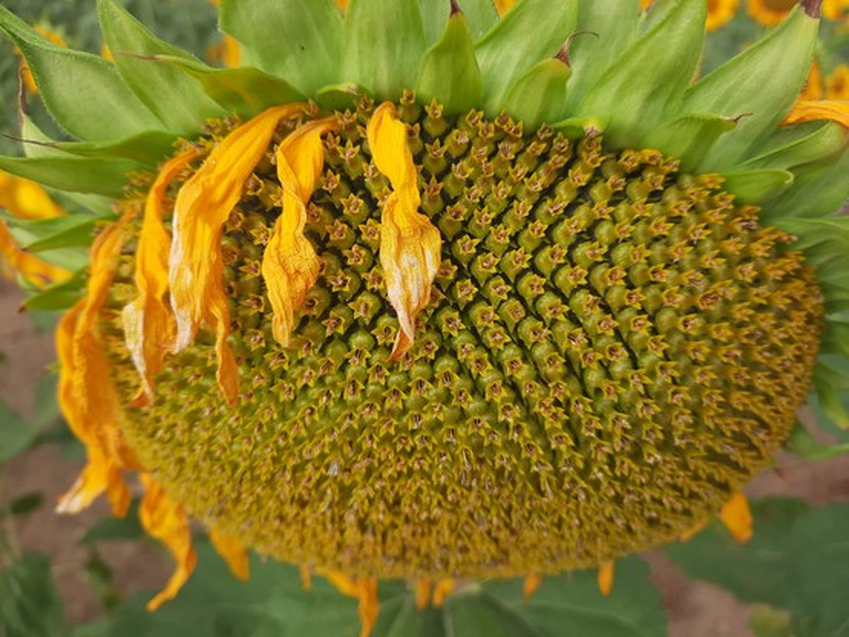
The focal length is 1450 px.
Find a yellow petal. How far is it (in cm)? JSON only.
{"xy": [206, 236], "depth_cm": 32.3}
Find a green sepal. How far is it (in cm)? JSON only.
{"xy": [756, 86], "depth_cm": 33.2}
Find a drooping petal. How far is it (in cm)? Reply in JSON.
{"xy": [94, 386], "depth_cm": 36.4}
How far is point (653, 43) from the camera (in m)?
0.322
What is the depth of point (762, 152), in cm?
34.6
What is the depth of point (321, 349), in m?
0.333
